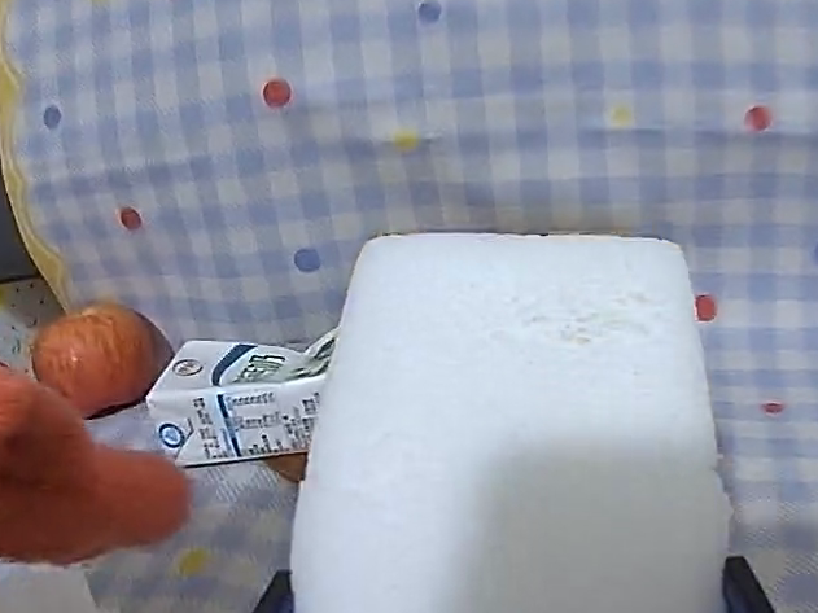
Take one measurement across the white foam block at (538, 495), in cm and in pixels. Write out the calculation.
Real size ≈ 6.5 cm
Edge pixels: (300, 495), (725, 495)
Size in pixels = 725 − 300 = 425 px
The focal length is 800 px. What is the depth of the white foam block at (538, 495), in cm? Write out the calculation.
Depth = focal length × real size ÷ size in pixels = 800 × 6.5 ÷ 425 = 12.2 cm
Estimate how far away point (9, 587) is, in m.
0.330
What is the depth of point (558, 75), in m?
0.382
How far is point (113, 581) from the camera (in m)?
0.323
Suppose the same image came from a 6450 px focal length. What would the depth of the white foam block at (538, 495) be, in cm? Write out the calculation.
Depth = focal length × real size ÷ size in pixels = 6450 × 6.5 ÷ 425 = 98.6 cm
